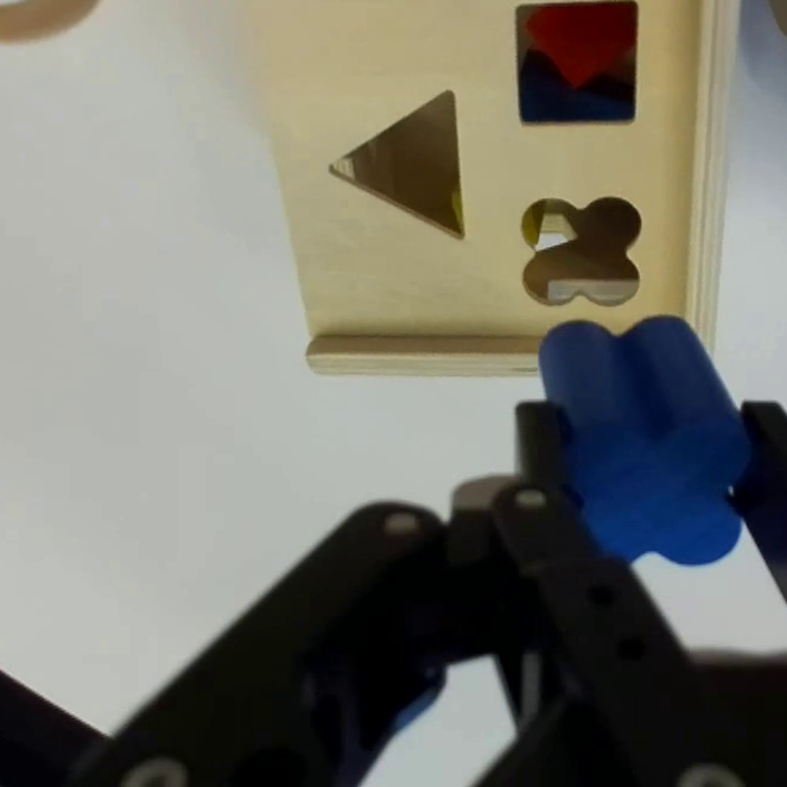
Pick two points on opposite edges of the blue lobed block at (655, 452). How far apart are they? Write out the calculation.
Physical size ≈ 4.8 cm
Edges: (625, 333), (685, 565)
Size in the image = √((685 − 625)² + (565 − 333)²) = 240 px
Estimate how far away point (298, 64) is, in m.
0.25
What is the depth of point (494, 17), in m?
0.24
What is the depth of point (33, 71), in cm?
39.6
